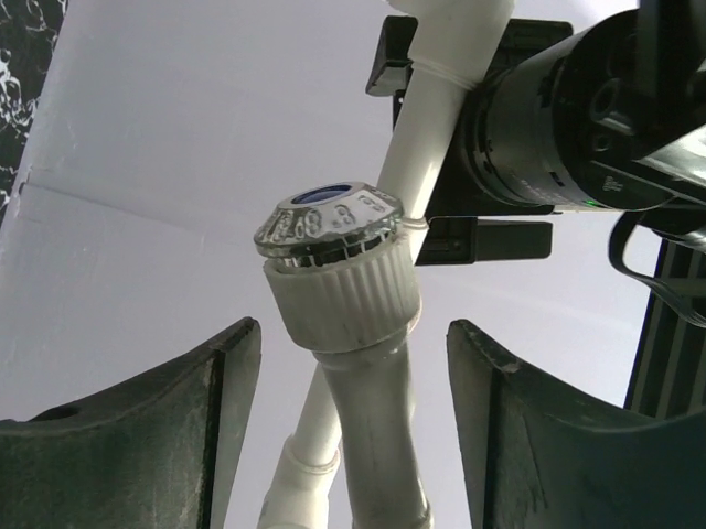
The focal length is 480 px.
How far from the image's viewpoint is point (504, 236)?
0.266m

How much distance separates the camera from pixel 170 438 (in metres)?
0.080

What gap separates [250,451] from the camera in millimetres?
684

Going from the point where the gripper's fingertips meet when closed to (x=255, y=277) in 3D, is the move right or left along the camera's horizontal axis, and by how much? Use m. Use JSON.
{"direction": "left", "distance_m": 0.136}

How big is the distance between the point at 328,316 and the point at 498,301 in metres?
0.672

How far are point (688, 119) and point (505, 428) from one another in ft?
0.250

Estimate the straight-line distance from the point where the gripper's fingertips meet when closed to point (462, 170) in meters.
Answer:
0.111

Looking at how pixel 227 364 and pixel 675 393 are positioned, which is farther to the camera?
pixel 675 393

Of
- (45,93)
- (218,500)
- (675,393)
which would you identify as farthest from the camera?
(675,393)

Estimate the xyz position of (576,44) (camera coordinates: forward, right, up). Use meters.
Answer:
(0.133, 0.064, 0.063)

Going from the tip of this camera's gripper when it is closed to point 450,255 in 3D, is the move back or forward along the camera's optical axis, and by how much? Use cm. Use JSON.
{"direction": "forward", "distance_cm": 10.7}

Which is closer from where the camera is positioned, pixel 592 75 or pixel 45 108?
pixel 592 75

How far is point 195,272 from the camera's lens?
668 mm

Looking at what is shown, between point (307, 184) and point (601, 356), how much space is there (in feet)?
1.832

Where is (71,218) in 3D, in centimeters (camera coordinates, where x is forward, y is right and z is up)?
(63.9, -36.6, 6.0)

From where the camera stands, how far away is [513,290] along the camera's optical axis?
74.6 centimetres

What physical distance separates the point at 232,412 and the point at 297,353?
0.590 meters

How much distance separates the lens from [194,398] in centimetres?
9.1

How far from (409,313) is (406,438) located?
3.5 centimetres

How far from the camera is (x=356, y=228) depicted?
10.8cm

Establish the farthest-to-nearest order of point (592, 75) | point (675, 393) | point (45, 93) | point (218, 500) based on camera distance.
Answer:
point (675, 393) > point (45, 93) > point (592, 75) > point (218, 500)

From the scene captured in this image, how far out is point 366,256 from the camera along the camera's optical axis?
0.358 feet

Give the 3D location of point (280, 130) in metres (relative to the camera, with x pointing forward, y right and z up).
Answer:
(0.690, -0.102, 0.191)

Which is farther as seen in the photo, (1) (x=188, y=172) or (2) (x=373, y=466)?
(1) (x=188, y=172)

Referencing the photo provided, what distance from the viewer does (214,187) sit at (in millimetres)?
673

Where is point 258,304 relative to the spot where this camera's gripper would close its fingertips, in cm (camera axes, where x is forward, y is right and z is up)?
(53.4, -13.2, -3.8)

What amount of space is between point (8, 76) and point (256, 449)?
0.549 meters
